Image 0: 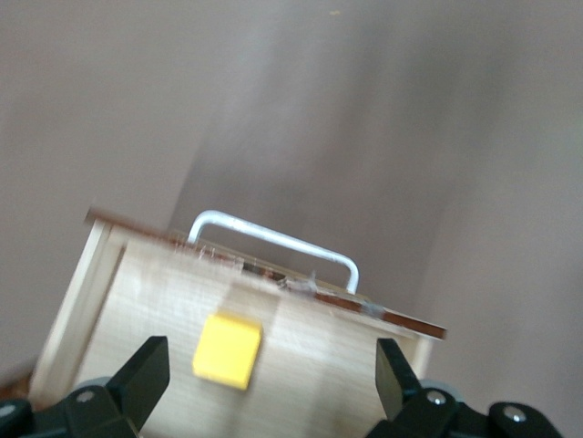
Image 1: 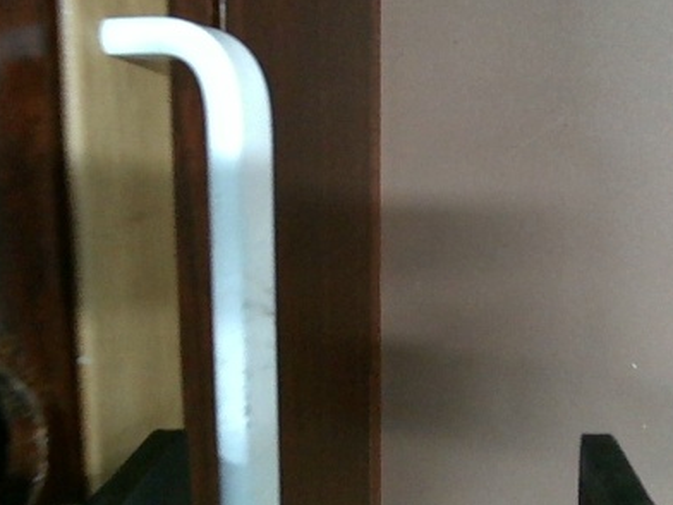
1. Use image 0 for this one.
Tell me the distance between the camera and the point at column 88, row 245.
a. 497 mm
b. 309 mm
b
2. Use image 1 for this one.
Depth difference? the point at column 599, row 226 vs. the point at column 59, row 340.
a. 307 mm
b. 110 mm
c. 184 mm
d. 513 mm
b
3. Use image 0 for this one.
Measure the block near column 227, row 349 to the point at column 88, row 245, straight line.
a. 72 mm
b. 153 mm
b
